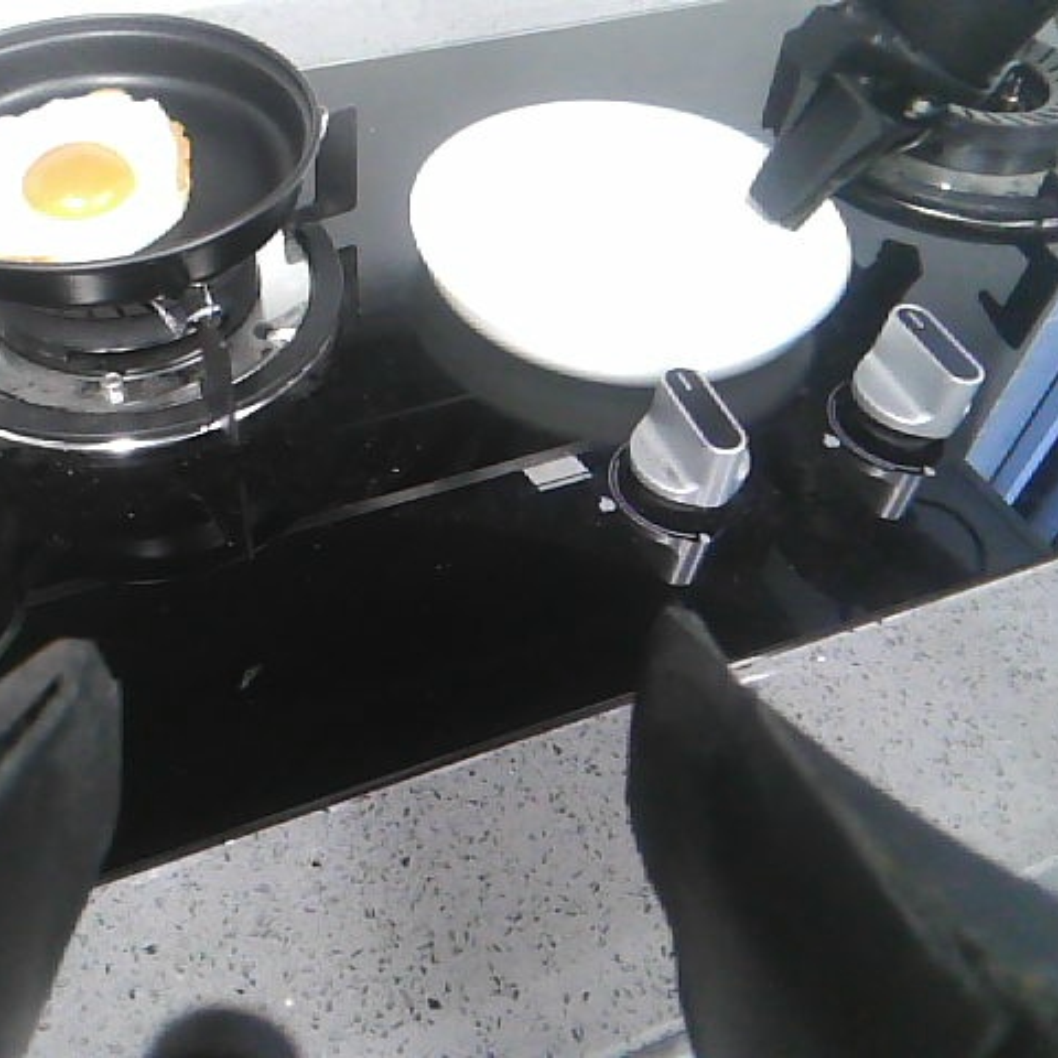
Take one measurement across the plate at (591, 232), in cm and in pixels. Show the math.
Physical size ≈ 18.2 cm
Opposite edges: (411, 207), (846, 280)
Size in pixels = sqrt((846 - 411)^2 + (280 - 207)^2) = 441 px
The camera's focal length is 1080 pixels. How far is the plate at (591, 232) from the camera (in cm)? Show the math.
Depth = focal length * physical size / size in pixels = 1080 * 18.2 / 441 = 44.6 cm
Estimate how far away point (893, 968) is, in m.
0.07
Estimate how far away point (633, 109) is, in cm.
52.0
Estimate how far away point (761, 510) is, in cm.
38.0
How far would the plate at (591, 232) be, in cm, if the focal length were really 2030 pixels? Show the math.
Depth = focal length * physical size / size in pixels = 2030 * 18.2 / 441 = 83.8 cm
